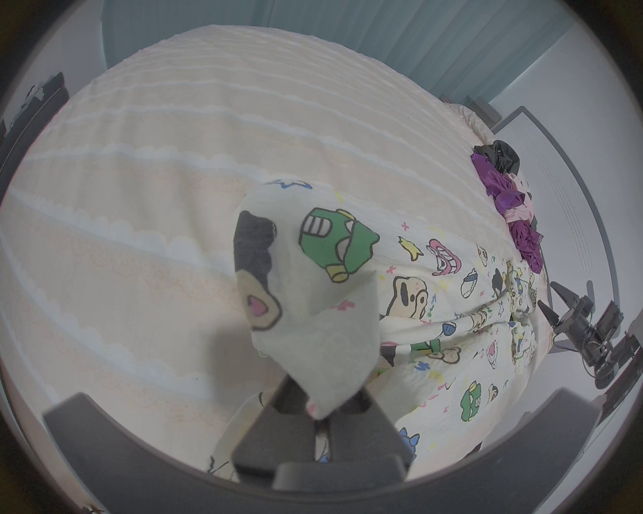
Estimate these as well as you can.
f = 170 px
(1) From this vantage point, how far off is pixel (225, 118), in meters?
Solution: It's roughly 0.133 meters from the lens.
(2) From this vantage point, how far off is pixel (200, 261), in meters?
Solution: It's roughly 0.093 meters from the lens.
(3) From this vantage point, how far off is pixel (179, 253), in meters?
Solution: It's roughly 0.090 meters from the lens.
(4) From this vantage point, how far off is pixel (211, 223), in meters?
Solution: It's roughly 0.102 meters from the lens.
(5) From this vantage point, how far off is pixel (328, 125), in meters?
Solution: It's roughly 0.176 meters from the lens.
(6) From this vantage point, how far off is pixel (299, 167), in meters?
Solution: It's roughly 0.140 meters from the lens.
